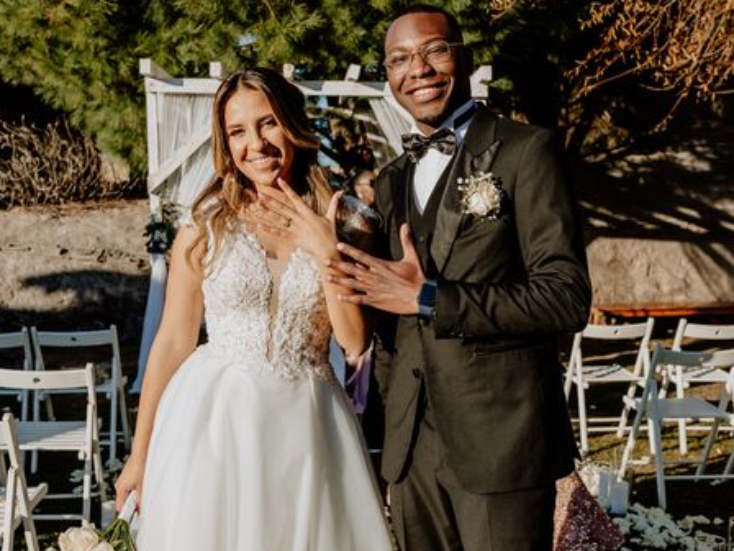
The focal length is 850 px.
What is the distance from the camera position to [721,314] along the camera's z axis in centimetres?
1232

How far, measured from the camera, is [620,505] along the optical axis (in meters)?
5.04

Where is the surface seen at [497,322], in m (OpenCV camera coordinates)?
(0.31, 0.11, 2.05)

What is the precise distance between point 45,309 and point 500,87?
6151mm

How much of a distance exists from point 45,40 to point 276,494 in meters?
8.18

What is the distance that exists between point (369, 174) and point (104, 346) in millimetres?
5373

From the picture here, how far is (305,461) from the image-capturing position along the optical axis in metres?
2.31

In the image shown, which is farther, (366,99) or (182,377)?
(366,99)

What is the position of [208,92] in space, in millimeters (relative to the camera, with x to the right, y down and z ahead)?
(-1617, -1868, 8658)

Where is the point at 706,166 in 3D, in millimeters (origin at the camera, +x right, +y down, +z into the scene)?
(5164, -1658, 13065)

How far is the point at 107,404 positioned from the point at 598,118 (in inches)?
327

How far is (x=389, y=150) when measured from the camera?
32.0 feet

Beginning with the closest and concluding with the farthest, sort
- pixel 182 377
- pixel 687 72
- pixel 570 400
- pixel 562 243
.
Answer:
pixel 562 243 < pixel 182 377 < pixel 687 72 < pixel 570 400

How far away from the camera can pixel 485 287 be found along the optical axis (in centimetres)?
207

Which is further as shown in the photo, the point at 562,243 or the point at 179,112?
the point at 179,112

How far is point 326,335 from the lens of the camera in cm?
249

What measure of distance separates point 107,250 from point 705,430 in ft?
24.8

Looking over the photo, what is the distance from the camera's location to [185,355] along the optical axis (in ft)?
8.44

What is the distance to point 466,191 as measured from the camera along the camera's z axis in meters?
2.19

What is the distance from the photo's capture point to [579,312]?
2.05m

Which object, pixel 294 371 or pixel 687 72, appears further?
pixel 687 72

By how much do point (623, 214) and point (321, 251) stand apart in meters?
11.6

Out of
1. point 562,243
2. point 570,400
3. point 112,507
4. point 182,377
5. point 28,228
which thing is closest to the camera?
point 562,243
